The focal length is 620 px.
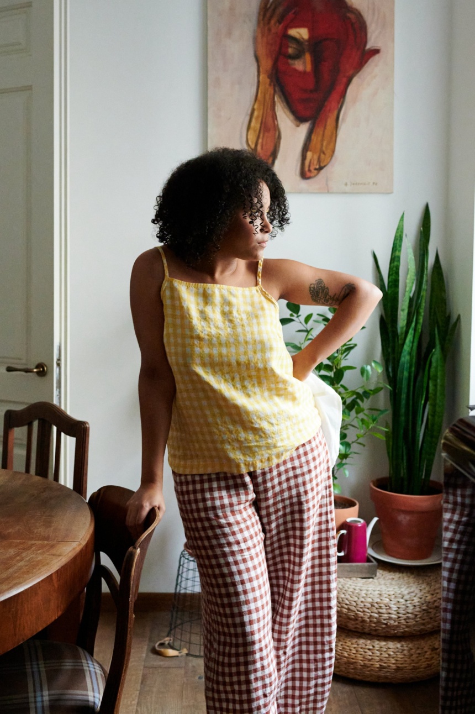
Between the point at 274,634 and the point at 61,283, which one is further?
the point at 61,283

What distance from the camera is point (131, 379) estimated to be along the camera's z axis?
2602 mm

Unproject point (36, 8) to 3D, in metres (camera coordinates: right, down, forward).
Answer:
(-0.76, -1.32, 2.34)

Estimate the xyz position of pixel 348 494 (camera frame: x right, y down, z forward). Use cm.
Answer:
(47, 59, 263)

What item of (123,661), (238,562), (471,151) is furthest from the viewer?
(471,151)

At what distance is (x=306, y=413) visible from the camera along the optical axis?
5.30 feet

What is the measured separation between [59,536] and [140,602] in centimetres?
162

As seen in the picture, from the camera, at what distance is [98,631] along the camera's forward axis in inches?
96.7

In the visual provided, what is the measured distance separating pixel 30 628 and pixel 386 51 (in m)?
2.42

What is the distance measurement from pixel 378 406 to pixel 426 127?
1.16 metres

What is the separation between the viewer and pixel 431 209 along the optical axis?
8.38ft

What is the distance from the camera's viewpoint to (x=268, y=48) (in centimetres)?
250

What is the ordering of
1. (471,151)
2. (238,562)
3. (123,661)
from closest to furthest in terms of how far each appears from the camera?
(123,661) → (238,562) → (471,151)

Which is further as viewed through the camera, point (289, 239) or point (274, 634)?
point (289, 239)

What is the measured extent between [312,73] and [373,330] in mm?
1074

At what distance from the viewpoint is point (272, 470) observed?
150cm

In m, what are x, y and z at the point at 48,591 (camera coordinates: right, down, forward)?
(-0.32, 0.40, 1.05)

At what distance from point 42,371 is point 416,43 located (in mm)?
2002

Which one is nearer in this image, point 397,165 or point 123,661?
point 123,661

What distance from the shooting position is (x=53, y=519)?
1.30 meters

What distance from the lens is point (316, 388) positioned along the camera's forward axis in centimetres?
180

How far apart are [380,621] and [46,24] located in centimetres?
247

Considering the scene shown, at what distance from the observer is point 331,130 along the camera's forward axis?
8.29 feet
